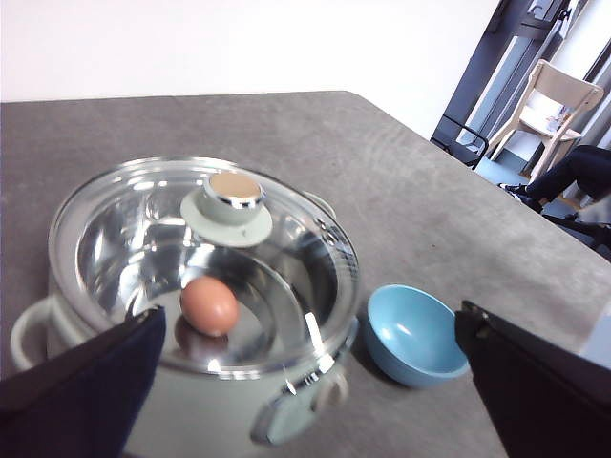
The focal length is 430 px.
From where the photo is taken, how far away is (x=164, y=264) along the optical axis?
41.8cm

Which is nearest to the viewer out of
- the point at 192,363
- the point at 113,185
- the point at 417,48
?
the point at 192,363

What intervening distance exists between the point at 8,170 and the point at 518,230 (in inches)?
32.70

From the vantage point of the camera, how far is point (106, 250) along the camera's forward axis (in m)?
0.36

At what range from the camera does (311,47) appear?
39.03 inches

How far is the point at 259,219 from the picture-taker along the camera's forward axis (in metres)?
0.33

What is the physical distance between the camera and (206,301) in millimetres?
365

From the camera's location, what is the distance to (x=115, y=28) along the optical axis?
2.268 feet

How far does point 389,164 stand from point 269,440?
664 millimetres

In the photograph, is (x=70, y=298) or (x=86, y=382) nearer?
(x=86, y=382)

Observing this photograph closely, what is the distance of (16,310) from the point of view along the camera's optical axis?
40.8 centimetres

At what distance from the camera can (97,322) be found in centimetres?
26.6

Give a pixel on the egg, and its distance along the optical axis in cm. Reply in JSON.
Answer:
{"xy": [208, 303], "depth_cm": 36.5}

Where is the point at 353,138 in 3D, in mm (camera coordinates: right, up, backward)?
(89, 197, -937)

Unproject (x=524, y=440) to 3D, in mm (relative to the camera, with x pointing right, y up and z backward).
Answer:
(49, -49, -100)

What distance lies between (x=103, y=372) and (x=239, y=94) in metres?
0.90

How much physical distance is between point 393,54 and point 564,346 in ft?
2.92

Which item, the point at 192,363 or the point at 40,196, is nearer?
the point at 192,363
